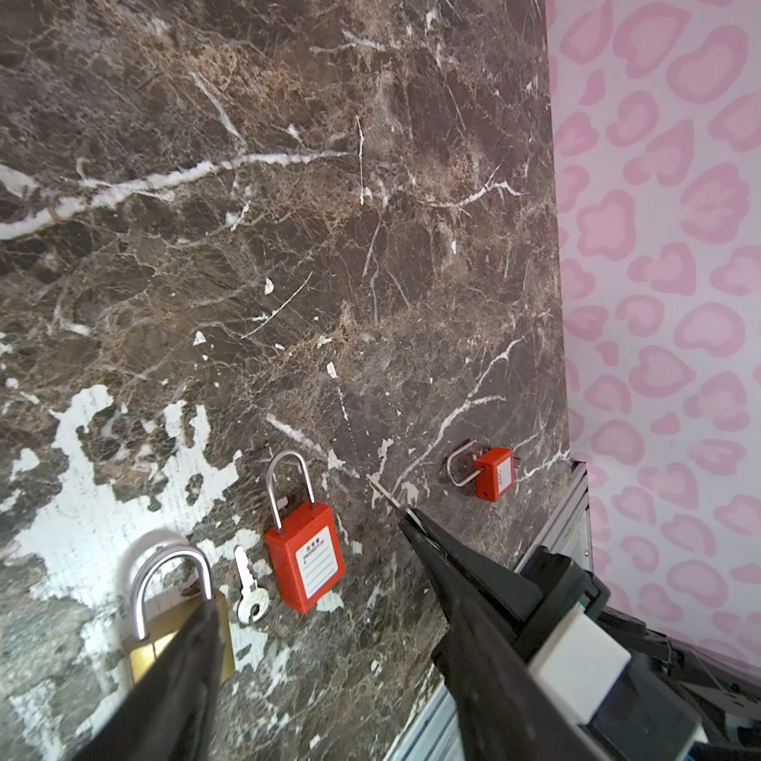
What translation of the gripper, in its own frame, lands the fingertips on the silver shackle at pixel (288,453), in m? left: 0.023 m, down: 0.058 m, forward: 0.141 m
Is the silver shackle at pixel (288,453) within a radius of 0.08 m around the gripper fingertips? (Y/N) N
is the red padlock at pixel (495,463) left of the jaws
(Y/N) N
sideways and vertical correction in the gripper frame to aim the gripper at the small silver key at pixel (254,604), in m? left: 0.042 m, down: 0.128 m
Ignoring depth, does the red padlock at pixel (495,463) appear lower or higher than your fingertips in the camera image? higher
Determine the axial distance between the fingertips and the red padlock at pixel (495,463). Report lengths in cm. 27.7 cm
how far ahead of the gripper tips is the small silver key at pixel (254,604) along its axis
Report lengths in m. 0.103 m
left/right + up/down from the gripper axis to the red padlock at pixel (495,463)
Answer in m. right: 0.165 m, down: 0.169 m
